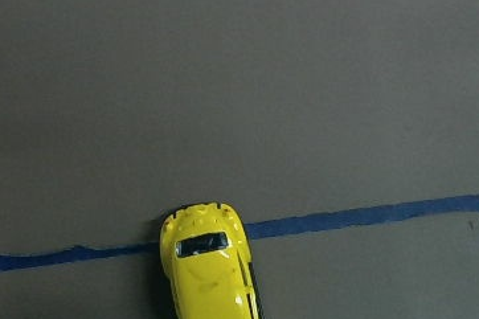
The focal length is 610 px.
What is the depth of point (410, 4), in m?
0.342
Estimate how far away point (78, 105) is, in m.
0.343
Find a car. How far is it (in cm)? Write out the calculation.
Location: (205, 254)
Opposite edges: (176, 312), (257, 295)
Size in pixels = √((257 - 176)² + (312 - 295)²) = 83 px
True size ≈ 4.2 cm
Depth = focal length × true size / size in pixels = 610 × 4.2 / 83 = 30.9 cm
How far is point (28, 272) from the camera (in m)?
0.341
